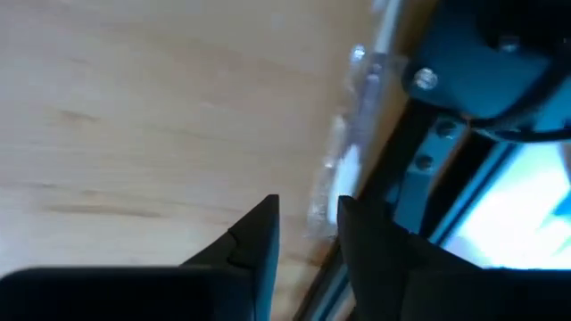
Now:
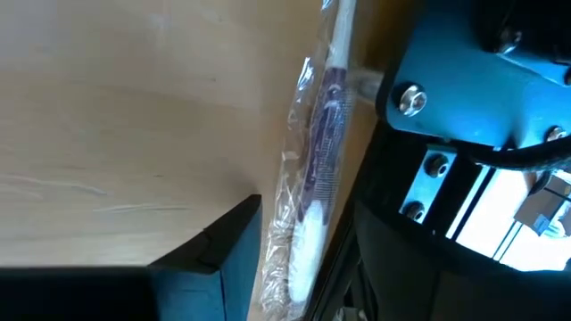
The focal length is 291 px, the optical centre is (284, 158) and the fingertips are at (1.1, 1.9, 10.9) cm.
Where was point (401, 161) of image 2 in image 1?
[420, 124]
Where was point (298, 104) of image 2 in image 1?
[350, 75]
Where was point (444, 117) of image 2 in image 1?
[453, 93]
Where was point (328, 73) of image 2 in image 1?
[373, 56]
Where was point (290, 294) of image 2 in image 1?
[329, 214]
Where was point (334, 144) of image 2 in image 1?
[372, 106]
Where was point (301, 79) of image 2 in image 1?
[353, 58]
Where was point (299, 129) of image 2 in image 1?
[349, 92]
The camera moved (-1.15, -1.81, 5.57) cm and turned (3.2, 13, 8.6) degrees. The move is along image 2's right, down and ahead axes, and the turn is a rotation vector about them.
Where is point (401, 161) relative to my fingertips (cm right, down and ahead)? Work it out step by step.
Same point in image 1: (420, 124)
Lens distortion: small
Corrected for the turn = (420, 124) rotated by (-3.2, -13, -8.6) degrees = (341, 129)
Shift in x = 341 − 401 = -60 px
Pixels from centre = 341 − 284 = 57 px
Depth = (focal length × move right − pixels from centre × move ahead) ÷ shift = (291 × (-1.15) − 57 × 5.57) ÷ (-60) = (-334.65 − 317.49) ÷ (-60) = -652.14 ÷ (-60) = 10.9 cm
Right of the camera = (x − centre x) × depth ÷ focal length = (401 − 284) × 10.9 ÷ 291 = 4.4 cm
Down from the camera = (y − centre y) × depth ÷ focal length = (161 − 158) × 10.9 ÷ 291 = 0.1 cm
From the fingertips = (right, down, depth) − fingertips = (4.4, 0.1, 10.9) − (1.1, 1.9, 10.9) = (3.3, -1.8, 0.0) cm
Would closing now pinch that exact spot? maybe
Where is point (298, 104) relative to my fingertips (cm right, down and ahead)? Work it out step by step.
Same point in image 1: (350, 75)
Lens distortion: small
Corrected for the turn = (350, 75) rotated by (-3.2, -13, -8.6) degrees = (271, 90)
Shift in x = 271 − 298 = -27 px
Pixels from centre = 271 − 284 = -13 px
Depth = (focal length × move right − pixels from centre × move ahead) ÷ shift = (291 × (-1.15) − (-13) × 5.57) ÷ (-27) = (-334.65 − (-72.41)) ÷ (-27) = -262.24 ÷ (-27) = 9.7 cm
Right of the camera = (x − centre x) × depth ÷ focal length = (298 − 284) × 9.7 ÷ 291 = 0.5 cm
Down from the camera = (y − centre y) × depth ÷ focal length = (104 − 158) × 9.7 ÷ 291 = -1.8 cm
From the fingertips = (right, down, depth) − fingertips = (0.5, -1.8, 9.7) − (1.1, 1.9, 10.9) = (-0.6, -3.7, -1.2) cm
Would closing now pinch that exact spot? no
